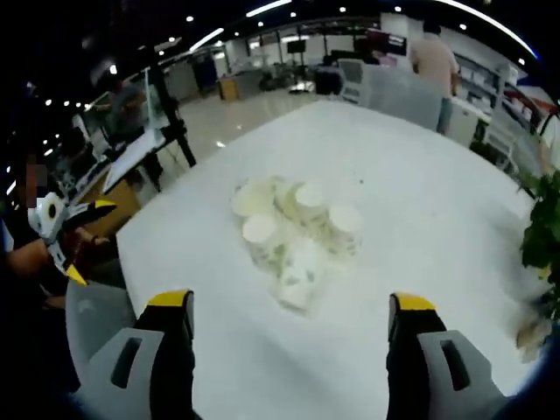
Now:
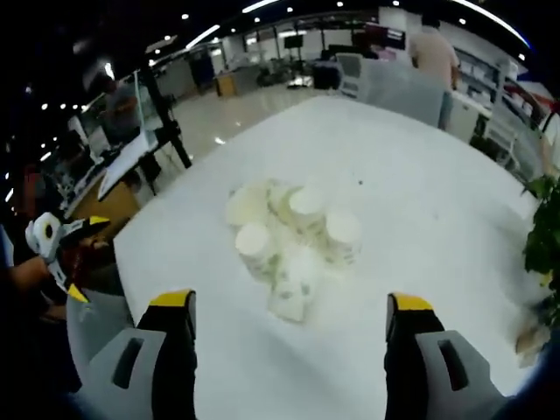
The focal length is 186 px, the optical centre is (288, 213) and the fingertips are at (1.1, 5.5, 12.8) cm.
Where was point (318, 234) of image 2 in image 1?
[322, 227]
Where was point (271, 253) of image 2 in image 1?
[277, 243]
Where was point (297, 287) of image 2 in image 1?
[303, 274]
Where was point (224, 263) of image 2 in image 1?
[228, 256]
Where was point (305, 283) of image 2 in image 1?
[310, 270]
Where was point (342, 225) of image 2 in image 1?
[345, 215]
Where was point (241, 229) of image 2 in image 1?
[247, 220]
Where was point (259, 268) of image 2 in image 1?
[265, 257]
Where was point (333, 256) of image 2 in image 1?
[336, 247]
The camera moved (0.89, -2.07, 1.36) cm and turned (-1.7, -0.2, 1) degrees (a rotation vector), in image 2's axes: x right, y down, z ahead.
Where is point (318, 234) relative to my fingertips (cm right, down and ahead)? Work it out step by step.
Same point in image 1: (322, 227)
Lens distortion: small
Corrected for the turn = (322, 227) rotated by (1.7, 0.2, -1) degrees = (323, 221)
Shift in y = 221 - 234 = -13 px
Pixels from centre = 221 - 213 = 8 px
Depth = (focal length * move down - pixels from centre * move ahead) / shift = (186 * (-2.07) - 8 * 1.36) / (-13) = (-385.02 - 10.88) / (-13) = -395.9 / (-13) = 30.5 cm
Right of the camera ≈ 5.0 cm
Down from the camera ≈ 3.6 cm
From the fingertips = (right, down, depth) - fingertips = (5.0, 3.6, 30.5) - (1.1, 5.5, 12.8) = (3.9, -1.9, 17.7) cm
If I closed now, would that point be between the fingertips? no
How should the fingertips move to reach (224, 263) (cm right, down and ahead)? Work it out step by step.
Same point in image 1: (228, 256)
Lens distortion: too large to triangulate
Depth by eye ≈ 32.5 cm
Right of the camera ≈ -12.1 cm
Down from the camera ≈ 9.5 cm
From the fingertips = (right, down, depth) - fingertips = (-12.1, 9.5, 32.5) - (1.1, 5.5, 12.8) = (-13.2, 4.0, 19.7) cm
If I closed now, would that point be between the fingertips? no
